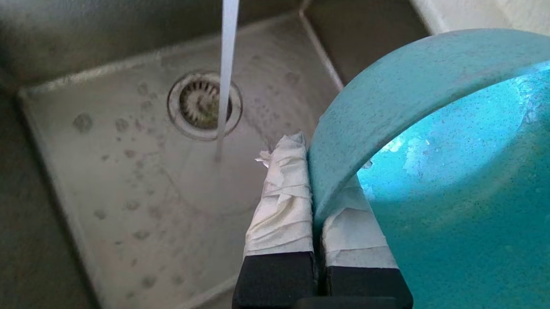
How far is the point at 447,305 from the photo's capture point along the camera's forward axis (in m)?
0.161

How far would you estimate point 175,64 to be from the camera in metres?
0.524

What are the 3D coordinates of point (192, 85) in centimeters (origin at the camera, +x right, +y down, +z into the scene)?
(-13.4, -11.2, 52.3)

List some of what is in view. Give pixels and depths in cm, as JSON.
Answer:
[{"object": "drain", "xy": [205, 104], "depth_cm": 52.0}]

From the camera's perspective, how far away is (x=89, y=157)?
0.449 meters

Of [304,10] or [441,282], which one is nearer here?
[441,282]

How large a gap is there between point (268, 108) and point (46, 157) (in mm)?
330

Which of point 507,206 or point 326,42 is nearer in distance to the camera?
point 507,206

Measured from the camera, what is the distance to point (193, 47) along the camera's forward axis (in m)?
0.537

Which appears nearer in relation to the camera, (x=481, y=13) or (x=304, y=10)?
(x=481, y=13)

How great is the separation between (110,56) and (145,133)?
123 millimetres

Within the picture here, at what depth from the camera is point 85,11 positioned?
387 millimetres

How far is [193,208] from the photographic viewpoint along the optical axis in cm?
46.9

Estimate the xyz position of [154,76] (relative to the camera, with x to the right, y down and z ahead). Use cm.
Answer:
(-19.1, -12.4, 50.9)

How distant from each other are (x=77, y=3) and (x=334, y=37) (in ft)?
1.260

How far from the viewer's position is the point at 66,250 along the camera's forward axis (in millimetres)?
391

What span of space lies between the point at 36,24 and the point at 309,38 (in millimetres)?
414

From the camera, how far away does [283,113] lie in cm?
54.7
